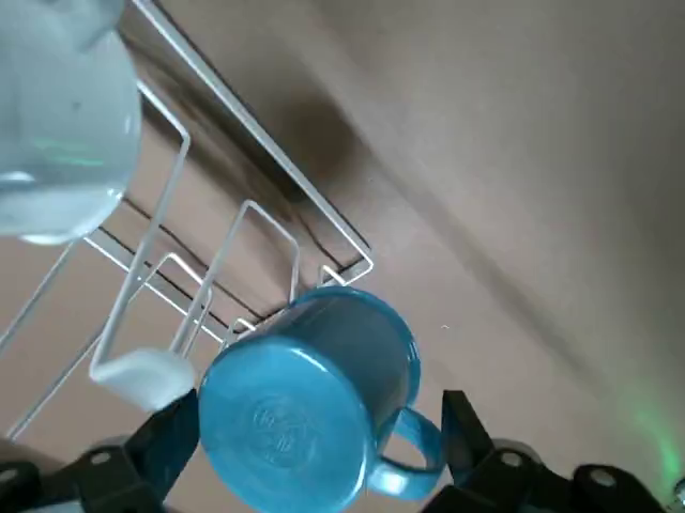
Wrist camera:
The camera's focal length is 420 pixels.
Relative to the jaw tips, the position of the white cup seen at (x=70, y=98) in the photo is higher.
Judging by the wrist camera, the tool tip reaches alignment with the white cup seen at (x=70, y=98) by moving up.
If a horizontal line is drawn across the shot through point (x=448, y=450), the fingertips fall above it.
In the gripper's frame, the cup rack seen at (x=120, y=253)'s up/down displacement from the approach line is 41 millimetres up.
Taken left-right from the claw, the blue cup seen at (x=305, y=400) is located 4 millimetres to the left.
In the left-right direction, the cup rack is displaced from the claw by 141 millimetres to the left.
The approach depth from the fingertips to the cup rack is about 120 millimetres.
